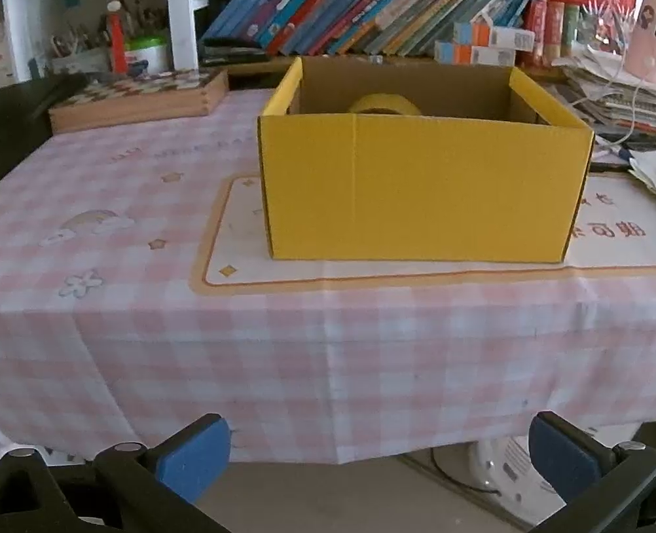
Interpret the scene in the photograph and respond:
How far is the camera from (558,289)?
352mm

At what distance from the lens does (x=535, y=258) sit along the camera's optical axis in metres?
0.374

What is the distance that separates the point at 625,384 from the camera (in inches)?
15.55

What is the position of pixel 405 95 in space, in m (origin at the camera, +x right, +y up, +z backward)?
(0.081, 0.187, -0.509)

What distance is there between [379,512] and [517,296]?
2.584ft

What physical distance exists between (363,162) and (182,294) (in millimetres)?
164

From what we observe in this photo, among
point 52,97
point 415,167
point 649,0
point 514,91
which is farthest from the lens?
point 52,97

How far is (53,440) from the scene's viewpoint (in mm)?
450

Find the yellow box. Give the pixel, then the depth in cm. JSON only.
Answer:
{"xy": [424, 188], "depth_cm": 34.4}

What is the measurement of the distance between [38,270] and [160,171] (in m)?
0.202

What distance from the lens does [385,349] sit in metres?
0.362

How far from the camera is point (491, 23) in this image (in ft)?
2.708

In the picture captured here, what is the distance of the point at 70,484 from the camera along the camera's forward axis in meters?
0.074

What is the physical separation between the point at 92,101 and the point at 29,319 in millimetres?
484

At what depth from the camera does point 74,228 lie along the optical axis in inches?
17.90

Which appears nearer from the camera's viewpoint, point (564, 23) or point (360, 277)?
point (360, 277)

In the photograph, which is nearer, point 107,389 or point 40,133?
point 107,389

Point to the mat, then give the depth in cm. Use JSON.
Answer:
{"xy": [620, 241], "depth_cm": 40.6}

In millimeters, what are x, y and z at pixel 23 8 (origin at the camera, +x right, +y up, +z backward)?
(-686, 574, -816)
